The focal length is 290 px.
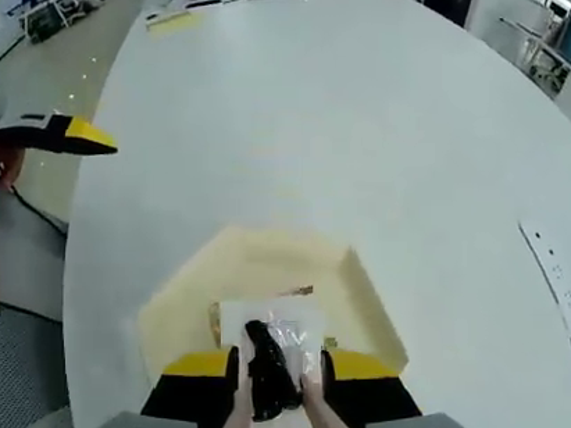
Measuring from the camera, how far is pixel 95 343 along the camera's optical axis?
0.728 feet

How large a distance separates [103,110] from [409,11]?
41.46 inches

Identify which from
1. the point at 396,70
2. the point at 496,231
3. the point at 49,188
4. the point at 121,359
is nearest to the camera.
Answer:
the point at 121,359

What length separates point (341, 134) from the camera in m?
0.39

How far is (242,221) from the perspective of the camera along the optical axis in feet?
1.00

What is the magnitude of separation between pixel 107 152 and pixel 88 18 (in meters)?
6.17

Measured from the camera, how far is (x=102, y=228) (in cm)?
29.5

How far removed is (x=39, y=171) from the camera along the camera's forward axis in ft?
5.08

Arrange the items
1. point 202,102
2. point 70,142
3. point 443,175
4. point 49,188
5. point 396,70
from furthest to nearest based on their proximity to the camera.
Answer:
point 49,188 > point 396,70 > point 202,102 > point 443,175 > point 70,142

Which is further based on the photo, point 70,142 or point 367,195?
point 367,195

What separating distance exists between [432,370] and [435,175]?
0.24 metres

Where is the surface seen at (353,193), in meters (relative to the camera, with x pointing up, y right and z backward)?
(0.023, 0.078, -0.329)

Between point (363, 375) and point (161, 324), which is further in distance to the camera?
point (161, 324)

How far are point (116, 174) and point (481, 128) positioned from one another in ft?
1.93

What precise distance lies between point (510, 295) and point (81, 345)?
1.532ft

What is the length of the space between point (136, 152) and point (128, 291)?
20.1 cm

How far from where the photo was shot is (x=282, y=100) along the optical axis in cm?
42.8

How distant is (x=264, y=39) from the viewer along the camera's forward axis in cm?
57.2

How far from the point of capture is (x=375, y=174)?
347mm

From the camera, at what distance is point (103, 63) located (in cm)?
237.7

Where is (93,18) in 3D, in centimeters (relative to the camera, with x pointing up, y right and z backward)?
(358.5, -346.1, -358.2)

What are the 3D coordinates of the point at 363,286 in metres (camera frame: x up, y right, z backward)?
(-0.062, 0.067, -0.240)

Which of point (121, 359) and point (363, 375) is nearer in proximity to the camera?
point (363, 375)
